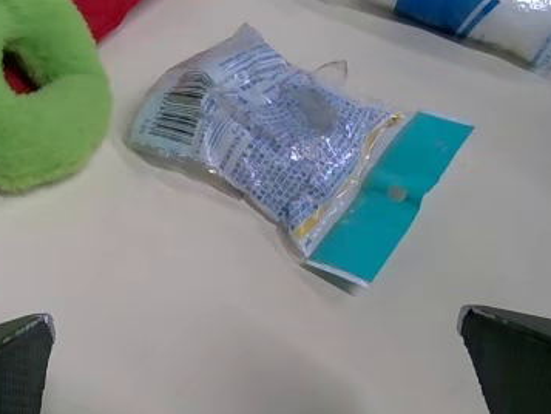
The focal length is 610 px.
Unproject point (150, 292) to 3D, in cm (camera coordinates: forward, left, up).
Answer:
(15.4, 3.2, -2.2)

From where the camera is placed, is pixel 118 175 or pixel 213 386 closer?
pixel 213 386

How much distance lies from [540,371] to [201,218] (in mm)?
112

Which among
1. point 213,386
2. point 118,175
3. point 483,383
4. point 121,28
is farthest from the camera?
point 121,28

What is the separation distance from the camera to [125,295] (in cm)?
15.1

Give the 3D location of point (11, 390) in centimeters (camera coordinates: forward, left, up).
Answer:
(7.8, 3.6, -2.5)

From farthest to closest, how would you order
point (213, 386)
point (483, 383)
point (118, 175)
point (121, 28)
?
point (121, 28) → point (118, 175) → point (213, 386) → point (483, 383)

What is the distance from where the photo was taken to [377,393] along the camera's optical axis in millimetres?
146

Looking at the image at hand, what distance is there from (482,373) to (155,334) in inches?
3.04

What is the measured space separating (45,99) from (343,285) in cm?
9.7

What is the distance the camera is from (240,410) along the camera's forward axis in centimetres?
13.5

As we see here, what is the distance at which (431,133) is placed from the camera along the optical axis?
0.210 meters

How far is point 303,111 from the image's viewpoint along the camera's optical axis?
20.1 cm

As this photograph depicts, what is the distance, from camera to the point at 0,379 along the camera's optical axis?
7.4 cm

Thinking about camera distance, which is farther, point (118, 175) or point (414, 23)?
point (414, 23)

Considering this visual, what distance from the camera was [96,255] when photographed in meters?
0.157

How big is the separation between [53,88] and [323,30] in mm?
138

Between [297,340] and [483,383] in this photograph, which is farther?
[297,340]

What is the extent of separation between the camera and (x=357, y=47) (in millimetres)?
270

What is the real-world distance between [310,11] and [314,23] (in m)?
0.010

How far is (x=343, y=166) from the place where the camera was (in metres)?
0.191

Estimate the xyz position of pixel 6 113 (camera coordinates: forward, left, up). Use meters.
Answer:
(0.153, 0.069, 0.024)

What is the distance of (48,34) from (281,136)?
0.074 m
